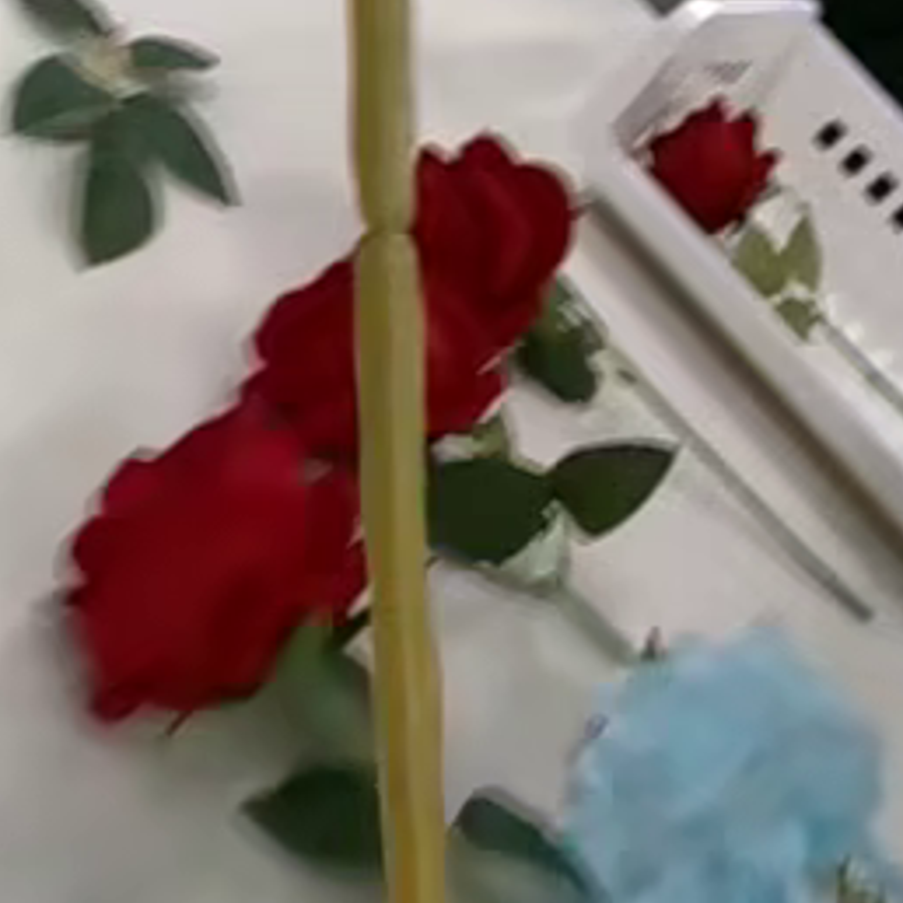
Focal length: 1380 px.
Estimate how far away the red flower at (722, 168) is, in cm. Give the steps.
Real span ≈ 6.6 cm
Edges: (677, 123), (757, 202)
Span in pixels = √((757 − 677)² + (202 − 123)²) = 112 px
Depth = focal length × real span / span in pixels = 1380 × 6.6 / 112 = 81.3 cm
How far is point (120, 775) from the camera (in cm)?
34.6
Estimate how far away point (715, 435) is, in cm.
69.2
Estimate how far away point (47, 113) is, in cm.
49.9
